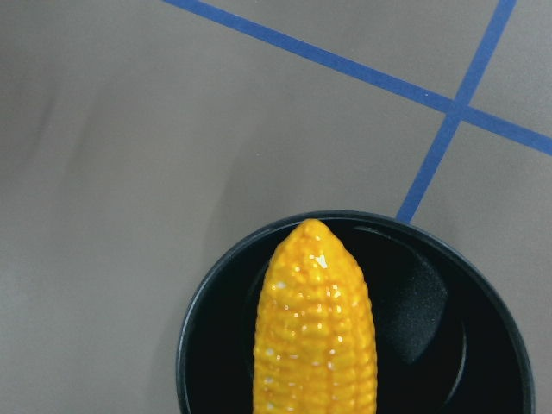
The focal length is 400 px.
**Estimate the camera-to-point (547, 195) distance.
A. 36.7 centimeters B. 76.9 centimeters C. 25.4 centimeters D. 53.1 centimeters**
C.

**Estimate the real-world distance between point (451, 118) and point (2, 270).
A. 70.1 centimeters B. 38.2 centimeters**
B.

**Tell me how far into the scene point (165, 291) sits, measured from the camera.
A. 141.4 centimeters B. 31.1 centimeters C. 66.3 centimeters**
B.

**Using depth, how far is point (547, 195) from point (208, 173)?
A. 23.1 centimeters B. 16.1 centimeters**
A.

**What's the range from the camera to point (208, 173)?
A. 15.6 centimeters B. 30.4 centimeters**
B.

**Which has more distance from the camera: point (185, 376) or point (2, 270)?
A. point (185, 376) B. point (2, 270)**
B.

